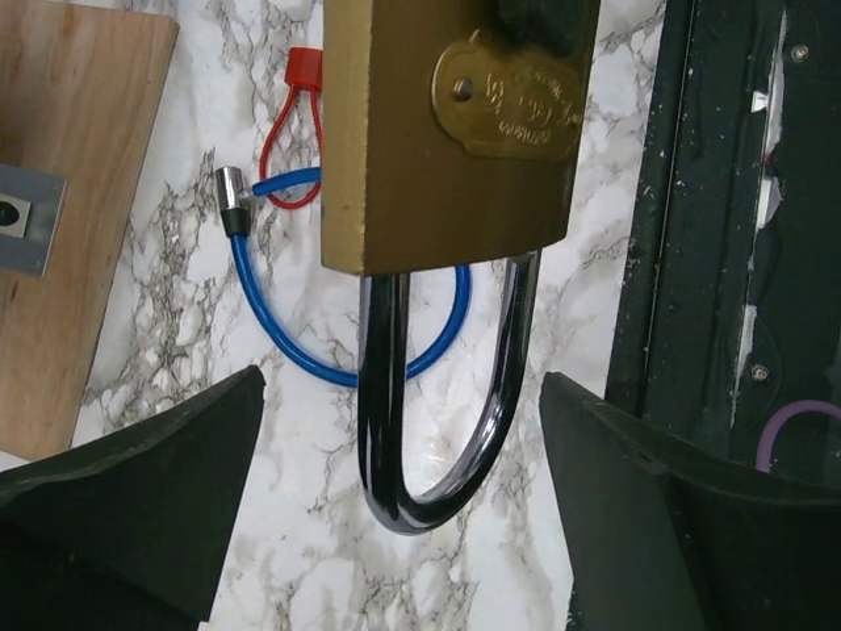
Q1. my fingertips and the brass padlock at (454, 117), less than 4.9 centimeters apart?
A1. Nope

